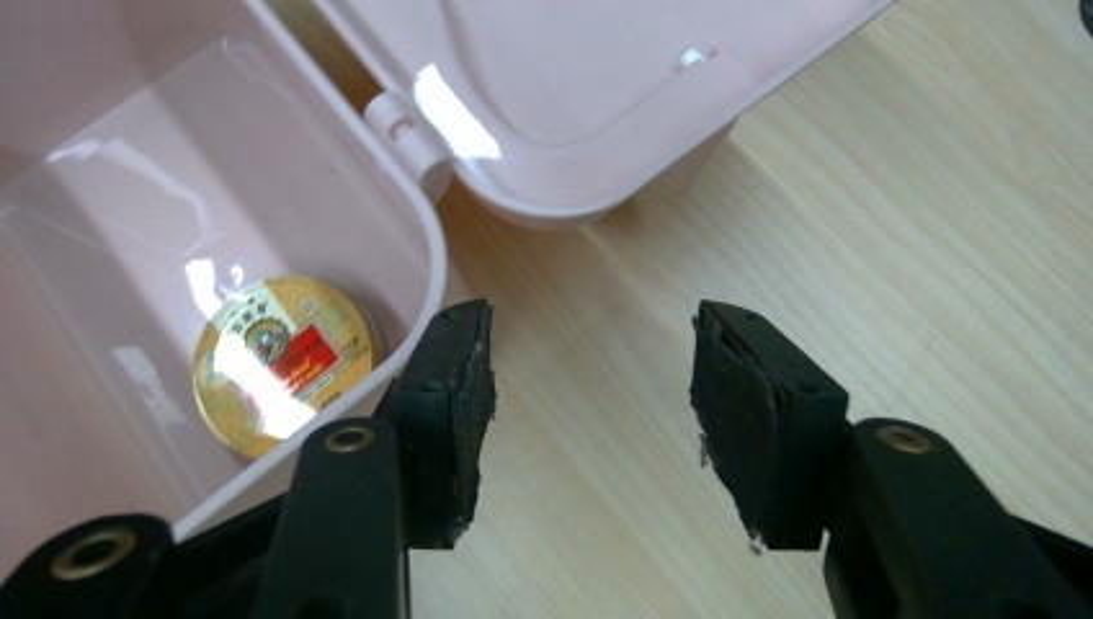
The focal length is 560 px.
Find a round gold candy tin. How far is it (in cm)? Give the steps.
Position in the image: (287, 344)
Endpoints: (201, 412), (346, 299)
Size in pixels = √((346 - 201)² + (412 - 299)²) = 184 px
Physical size ≈ 6.7 cm
Distance from the camera = focal length × physical size / size in pixels = 560 × 6.7 / 184 = 20.4 cm
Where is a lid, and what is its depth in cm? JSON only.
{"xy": [570, 94], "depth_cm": 15.4}
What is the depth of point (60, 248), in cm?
24.4
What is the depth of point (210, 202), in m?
0.246
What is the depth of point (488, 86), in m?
0.148
